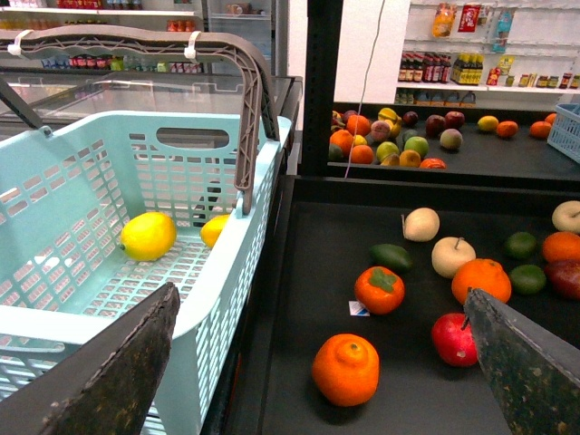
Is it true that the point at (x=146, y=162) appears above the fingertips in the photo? yes
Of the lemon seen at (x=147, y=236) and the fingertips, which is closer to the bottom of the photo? the fingertips
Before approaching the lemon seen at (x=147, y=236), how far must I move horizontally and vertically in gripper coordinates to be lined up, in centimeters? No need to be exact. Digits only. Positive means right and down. -20, 19
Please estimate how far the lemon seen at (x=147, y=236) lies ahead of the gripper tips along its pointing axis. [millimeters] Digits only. 338
